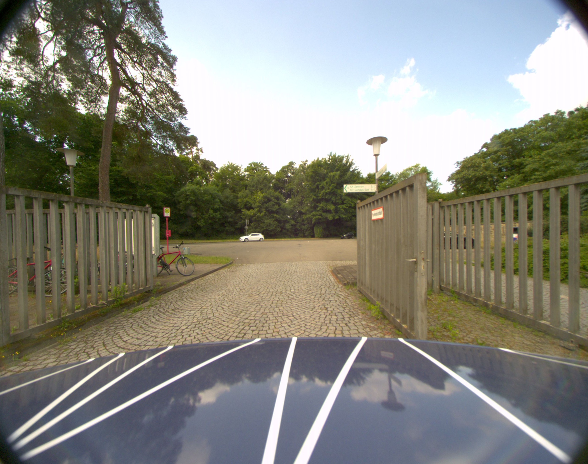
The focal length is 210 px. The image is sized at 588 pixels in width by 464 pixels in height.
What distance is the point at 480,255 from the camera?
3948 mm

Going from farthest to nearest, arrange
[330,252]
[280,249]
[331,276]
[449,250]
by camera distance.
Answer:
[280,249], [330,252], [331,276], [449,250]

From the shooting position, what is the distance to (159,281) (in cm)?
712

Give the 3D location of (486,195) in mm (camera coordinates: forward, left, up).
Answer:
(37067, -34279, 7021)

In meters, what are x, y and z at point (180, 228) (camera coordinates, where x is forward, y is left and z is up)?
(46.12, 25.59, 1.40)

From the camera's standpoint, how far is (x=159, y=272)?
7.29 metres

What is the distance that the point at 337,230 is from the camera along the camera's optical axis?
4903 centimetres

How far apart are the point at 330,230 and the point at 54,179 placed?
46399 millimetres

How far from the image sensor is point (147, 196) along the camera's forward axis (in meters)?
34.4

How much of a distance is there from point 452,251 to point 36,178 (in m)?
44.9

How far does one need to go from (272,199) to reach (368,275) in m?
43.4

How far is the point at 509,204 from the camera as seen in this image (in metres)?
3.35

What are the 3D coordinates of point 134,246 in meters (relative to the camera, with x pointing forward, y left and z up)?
(4.96, 3.85, -0.29)

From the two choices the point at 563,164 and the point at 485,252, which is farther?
the point at 563,164

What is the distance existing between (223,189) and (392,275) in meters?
52.5

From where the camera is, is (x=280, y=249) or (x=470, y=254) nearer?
(x=470, y=254)

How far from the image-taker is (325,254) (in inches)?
593

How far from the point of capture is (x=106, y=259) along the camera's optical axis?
420 centimetres

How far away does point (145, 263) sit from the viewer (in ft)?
17.0

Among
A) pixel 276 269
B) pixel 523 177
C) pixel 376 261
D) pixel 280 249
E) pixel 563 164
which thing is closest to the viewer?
pixel 376 261

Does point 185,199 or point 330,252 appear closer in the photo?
point 330,252

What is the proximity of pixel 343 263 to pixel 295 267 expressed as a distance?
2.79 meters

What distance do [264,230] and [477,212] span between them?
42.4m
